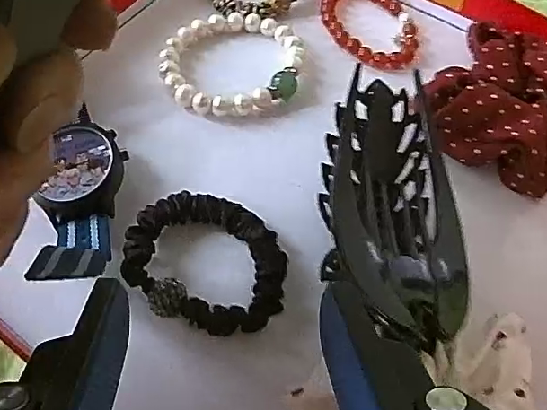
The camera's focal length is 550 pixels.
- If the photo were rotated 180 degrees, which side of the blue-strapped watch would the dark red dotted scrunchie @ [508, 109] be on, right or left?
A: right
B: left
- B
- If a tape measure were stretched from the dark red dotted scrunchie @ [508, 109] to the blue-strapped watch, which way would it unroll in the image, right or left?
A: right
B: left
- B
